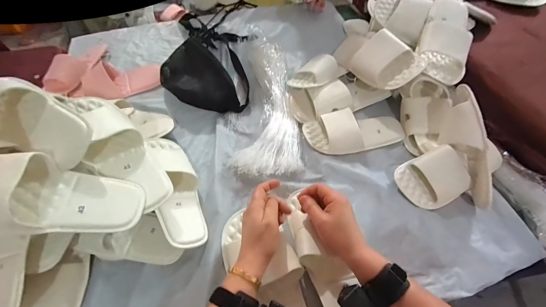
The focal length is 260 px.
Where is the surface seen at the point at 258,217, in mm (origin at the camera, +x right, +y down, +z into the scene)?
(-20, 91, 369)

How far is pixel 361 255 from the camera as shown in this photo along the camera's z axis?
14.25 inches

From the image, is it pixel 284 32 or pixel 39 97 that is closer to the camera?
pixel 39 97

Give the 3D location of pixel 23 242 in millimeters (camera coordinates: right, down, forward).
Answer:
(-324, 116, 337)

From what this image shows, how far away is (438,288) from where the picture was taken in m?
0.423

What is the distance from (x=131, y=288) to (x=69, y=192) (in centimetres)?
17.9

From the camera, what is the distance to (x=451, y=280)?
1.406 feet

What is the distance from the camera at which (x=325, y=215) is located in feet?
1.257

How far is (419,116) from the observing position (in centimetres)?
57.0

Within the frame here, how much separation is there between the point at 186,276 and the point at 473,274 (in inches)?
18.95

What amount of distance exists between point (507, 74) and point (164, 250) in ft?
2.717

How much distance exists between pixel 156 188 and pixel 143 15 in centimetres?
94.9

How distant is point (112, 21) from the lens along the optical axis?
37.87 inches

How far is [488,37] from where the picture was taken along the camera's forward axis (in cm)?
65.7

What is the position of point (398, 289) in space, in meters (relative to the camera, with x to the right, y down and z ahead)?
(0.165, 0.178, 0.339)

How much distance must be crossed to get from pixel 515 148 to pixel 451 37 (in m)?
0.279

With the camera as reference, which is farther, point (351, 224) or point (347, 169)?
point (347, 169)

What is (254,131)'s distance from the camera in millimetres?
599

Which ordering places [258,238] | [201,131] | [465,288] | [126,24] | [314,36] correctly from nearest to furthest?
1. [258,238]
2. [465,288]
3. [201,131]
4. [314,36]
5. [126,24]

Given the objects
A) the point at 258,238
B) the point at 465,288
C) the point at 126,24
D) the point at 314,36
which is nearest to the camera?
the point at 258,238

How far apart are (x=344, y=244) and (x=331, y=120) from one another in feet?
0.920

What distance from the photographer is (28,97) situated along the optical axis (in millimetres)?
383

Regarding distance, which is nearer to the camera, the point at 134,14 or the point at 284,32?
the point at 284,32
